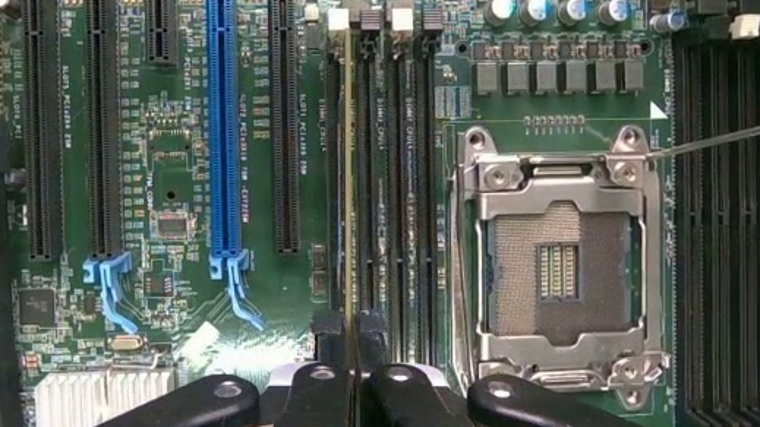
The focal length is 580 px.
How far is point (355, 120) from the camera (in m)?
0.199
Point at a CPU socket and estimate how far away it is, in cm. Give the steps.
Position in the image: (565, 263)
Opposite edges: (472, 271), (660, 262)
Apparent size = √((660 − 472)² + (271 − 262)²) = 188 px
Physical size ≈ 6.9 cm
Depth = focal length × physical size / apparent size = 580 × 6.9 / 188 = 21.3 cm
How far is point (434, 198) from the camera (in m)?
0.201
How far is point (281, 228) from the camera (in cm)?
19.7
